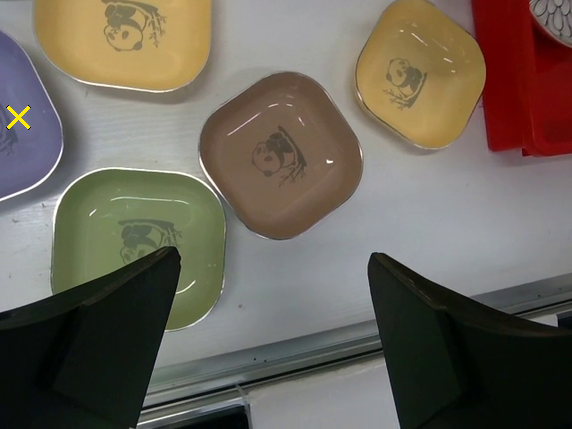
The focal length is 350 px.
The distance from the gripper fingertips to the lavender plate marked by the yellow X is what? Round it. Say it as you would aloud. thirty centimetres
